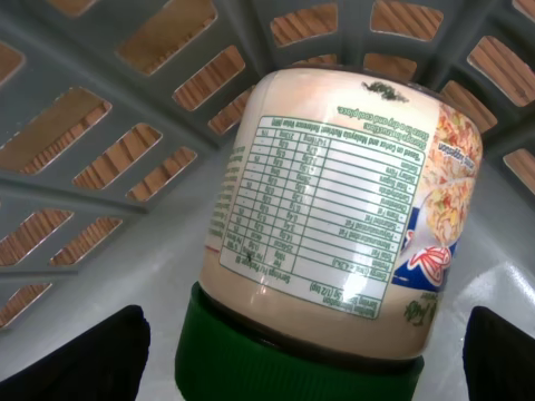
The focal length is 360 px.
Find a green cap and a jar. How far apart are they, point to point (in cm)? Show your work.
Green cap: at (231, 368), depth ≈ 7.7 cm
Jar: at (340, 215), depth ≈ 7.5 cm
Difference across the image ≈ 4.0 cm
Depth difference = 7.7 − 7.5 = 0.2 cm
Distance = √(difference across the image² + depth difference²) = √(4.0² + 0.2²) = 4.0 cm
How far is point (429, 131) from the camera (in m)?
0.077
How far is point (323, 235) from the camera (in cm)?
7.5
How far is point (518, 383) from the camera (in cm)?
7.1
